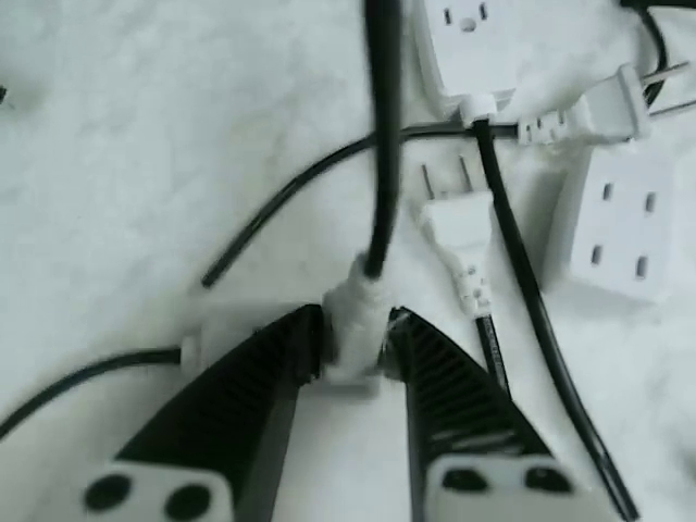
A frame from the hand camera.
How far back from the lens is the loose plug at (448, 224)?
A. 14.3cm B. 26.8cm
A
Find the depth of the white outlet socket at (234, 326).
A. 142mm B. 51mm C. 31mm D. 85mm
A
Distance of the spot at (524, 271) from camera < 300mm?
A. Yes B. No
A
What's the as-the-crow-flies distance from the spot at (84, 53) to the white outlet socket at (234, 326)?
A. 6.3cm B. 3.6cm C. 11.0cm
C
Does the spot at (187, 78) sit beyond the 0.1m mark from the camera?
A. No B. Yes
B
